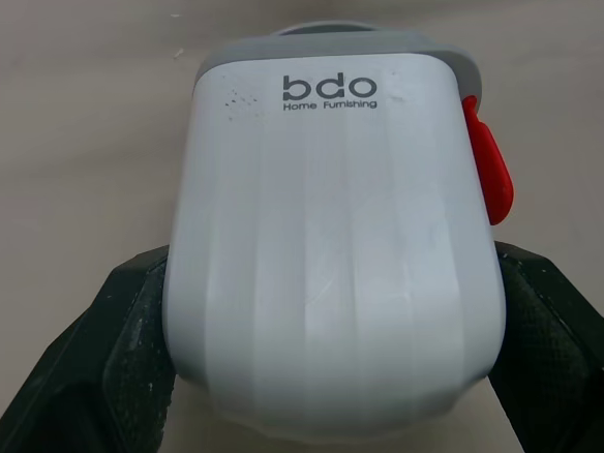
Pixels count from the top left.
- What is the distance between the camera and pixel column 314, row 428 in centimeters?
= 6.2
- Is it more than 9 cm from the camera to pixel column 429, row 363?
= no
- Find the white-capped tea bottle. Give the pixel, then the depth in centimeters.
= not in view
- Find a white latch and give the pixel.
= no white latch in view
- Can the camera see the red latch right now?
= yes
